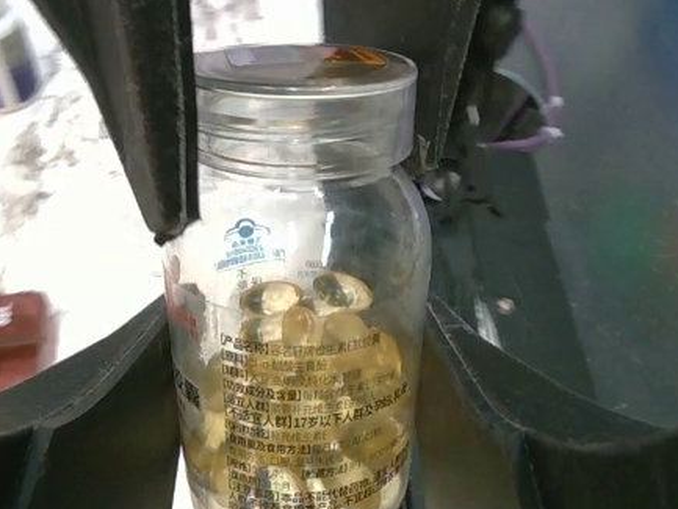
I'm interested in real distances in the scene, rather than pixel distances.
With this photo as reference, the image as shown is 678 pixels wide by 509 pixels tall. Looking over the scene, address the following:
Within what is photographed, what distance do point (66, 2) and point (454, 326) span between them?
88mm

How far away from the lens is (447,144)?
0.460 meters

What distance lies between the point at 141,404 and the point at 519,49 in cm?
53.4

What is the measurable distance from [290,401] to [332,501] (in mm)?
25

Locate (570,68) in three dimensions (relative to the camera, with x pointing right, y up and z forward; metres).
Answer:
(0.209, 0.168, 0.548)

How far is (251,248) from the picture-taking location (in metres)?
0.098

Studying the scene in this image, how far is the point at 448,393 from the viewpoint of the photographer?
0.096 m

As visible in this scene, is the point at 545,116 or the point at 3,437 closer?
the point at 3,437

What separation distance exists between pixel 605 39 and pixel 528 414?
59.7 centimetres

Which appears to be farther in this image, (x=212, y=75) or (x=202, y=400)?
(x=202, y=400)

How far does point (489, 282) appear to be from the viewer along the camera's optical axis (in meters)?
0.409

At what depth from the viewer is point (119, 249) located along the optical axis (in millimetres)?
379

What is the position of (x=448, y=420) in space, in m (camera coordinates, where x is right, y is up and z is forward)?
(0.017, -0.026, 0.096)

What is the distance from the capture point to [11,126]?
416 mm

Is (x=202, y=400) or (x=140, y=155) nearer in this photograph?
(x=140, y=155)

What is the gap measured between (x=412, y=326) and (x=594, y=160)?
0.429 metres

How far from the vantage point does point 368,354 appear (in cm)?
10.7

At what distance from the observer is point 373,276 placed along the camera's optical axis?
102 mm

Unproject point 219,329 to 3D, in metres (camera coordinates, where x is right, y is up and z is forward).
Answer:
(-0.020, -0.013, 0.103)

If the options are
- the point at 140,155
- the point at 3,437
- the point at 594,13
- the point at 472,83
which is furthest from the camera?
the point at 594,13

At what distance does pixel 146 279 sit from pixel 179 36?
1.022 feet

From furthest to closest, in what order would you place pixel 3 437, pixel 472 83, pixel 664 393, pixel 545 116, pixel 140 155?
1. pixel 545 116
2. pixel 472 83
3. pixel 664 393
4. pixel 140 155
5. pixel 3 437

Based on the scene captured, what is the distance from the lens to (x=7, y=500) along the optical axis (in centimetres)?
6.1
